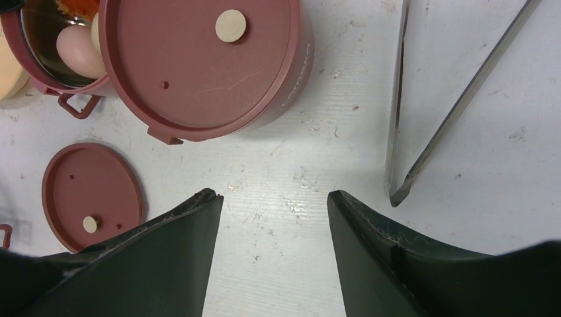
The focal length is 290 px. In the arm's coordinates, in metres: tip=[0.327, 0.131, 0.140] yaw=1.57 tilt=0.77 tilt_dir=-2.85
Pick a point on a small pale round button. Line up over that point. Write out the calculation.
Small pale round button: at (230, 26)
Where the gripper would land: (311, 158)
Error right in the image ≈ -0.040 m
Error up in the image ≈ 0.097 m
Image right, in the arm's axes = (cos(yaw), sin(yaw)) = (cos(1.57), sin(1.57)) = (0.001, 1.000)
Image up, in the arm's axes = (-sin(yaw), cos(yaw)) = (-1.000, 0.001)
Move = error right × image right + error up × image up = -0.040 × (0.001, 1.000) + 0.097 × (-1.000, 0.001) = (-0.097, -0.040) m
Goal = tip + move = (0.327, 0.131) + (-0.097, -0.040) = (0.230, 0.091) m
Distance to move = √((-0.097)² + (-0.040)²) = 0.105 m
Lined up before the move (within 0.02 m)? 0.105 ≥ 0.02, so no
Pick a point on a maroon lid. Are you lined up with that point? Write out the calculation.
Maroon lid: at (197, 82)
Where the gripper would land: (311, 158)
Error right in the image ≈ -0.068 m
Error up in the image ≈ 0.063 m
Image right, in the arm's axes = (cos(yaw), sin(yaw)) = (cos(1.57), sin(1.57)) = (0.001, 1.000)
Image up, in the arm's axes = (-sin(yaw), cos(yaw)) = (-1.000, 0.001)
Move = error right × image right + error up × image up = -0.068 × (0.001, 1.000) + 0.063 × (-1.000, 0.001) = (-0.063, -0.068) m
Goal = tip + move = (0.327, 0.131) + (-0.063, -0.068) = (0.264, 0.063) m
Distance to move = √((-0.063)² + (-0.068)²) = 0.093 m
Lined up (within 0.02 m)? 0.093 ≥ 0.02, so no
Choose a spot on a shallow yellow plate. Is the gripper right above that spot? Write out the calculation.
Shallow yellow plate: at (14, 77)
Where the gripper would land: (311, 158)
Error right in the image ≈ -0.356 m
Error up in the image ≈ 0.086 m
Image right, in the arm's axes = (cos(yaw), sin(yaw)) = (cos(1.57), sin(1.57)) = (0.001, 1.000)
Image up, in the arm's axes = (-sin(yaw), cos(yaw)) = (-1.000, 0.001)
Move = error right × image right + error up × image up = -0.356 × (0.001, 1.000) + 0.086 × (-1.000, 0.001) = (-0.086, -0.356) m
Goal = tip + move = (0.327, 0.131) + (-0.086, -0.356) = (0.241, -0.225) m
Distance to move = √((-0.086)² + (-0.356)²) = 0.366 m
Lined up (within 0.02 m)? 0.366 ≥ 0.02, so no
